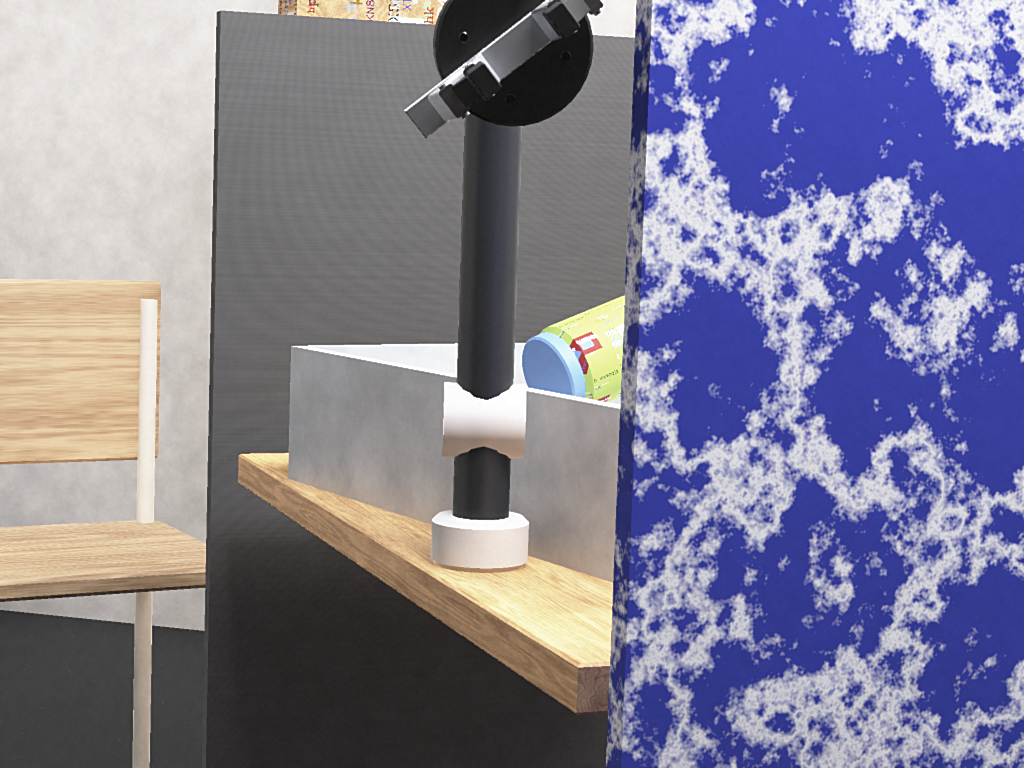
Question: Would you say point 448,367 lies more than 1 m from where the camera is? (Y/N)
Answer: Y

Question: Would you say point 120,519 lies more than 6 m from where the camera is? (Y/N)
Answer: N

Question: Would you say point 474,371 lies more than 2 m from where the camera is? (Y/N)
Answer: N

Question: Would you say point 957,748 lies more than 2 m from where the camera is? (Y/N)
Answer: N

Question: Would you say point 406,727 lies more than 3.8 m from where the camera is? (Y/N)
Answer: N

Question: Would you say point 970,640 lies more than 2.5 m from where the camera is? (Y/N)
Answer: N

